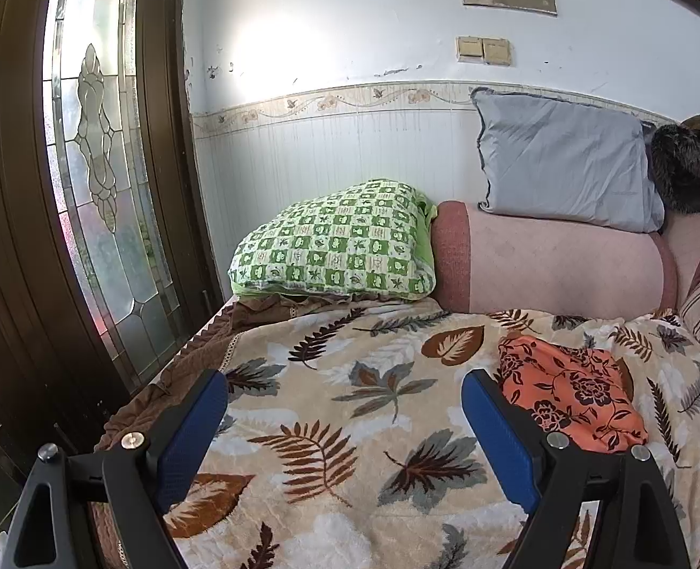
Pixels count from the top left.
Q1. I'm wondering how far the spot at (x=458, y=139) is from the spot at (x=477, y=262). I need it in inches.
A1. 16.4

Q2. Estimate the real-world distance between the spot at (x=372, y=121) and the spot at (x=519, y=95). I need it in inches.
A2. 18.6

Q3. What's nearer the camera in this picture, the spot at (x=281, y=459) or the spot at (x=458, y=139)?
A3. spot at (x=281, y=459)

